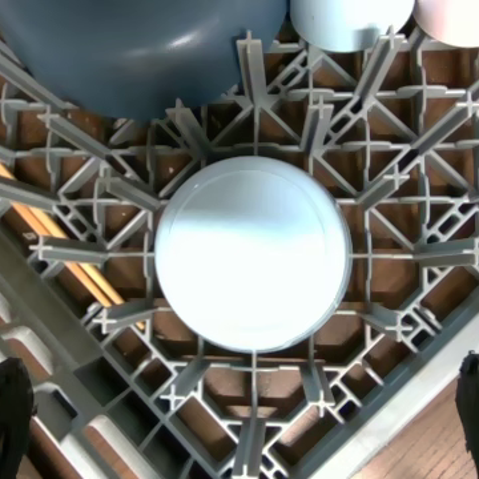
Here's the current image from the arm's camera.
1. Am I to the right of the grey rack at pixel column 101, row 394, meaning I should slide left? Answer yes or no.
Yes.
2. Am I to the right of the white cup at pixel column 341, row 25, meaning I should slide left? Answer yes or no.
No.
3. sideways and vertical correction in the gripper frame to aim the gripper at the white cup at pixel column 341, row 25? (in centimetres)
6.0 centimetres right and 7.9 centimetres up.
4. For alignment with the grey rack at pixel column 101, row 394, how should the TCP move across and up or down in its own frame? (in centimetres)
8.5 centimetres left and 13.0 centimetres down.
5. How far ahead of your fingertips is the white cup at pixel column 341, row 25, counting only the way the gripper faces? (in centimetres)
Roughly 20.5 centimetres.
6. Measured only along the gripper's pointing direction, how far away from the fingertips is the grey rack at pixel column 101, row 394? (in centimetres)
Roughly 13.2 centimetres.
